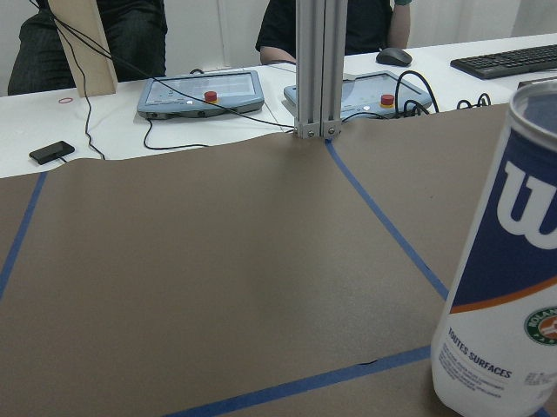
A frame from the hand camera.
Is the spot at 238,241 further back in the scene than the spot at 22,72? No
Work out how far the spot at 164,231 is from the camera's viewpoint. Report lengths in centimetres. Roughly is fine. Approx. 45 cm
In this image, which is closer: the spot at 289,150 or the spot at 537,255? The spot at 537,255
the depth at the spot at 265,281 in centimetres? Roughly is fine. Approx. 39 cm
